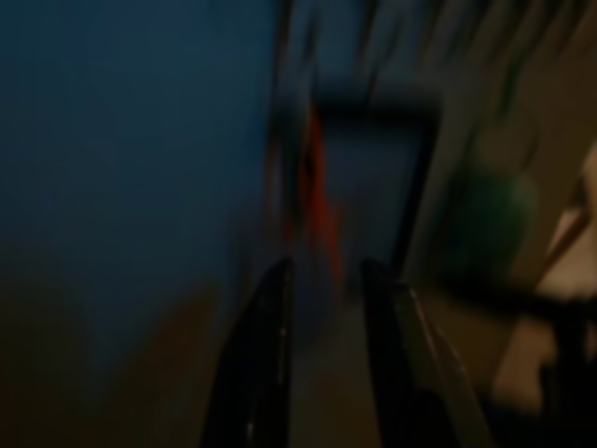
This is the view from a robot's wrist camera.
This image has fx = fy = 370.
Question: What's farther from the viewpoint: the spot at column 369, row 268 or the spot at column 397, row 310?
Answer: the spot at column 369, row 268

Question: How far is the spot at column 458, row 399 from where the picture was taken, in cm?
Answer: 6.2 cm

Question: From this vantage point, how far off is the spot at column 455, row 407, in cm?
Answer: 6.0 cm

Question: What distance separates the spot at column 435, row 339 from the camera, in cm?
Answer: 7.6 cm

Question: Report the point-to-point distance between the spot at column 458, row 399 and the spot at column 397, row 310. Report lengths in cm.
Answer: 2.1 cm

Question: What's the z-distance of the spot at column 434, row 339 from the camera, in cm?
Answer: 7.6 cm

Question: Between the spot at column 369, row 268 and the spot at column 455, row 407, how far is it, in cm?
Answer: 4.5 cm

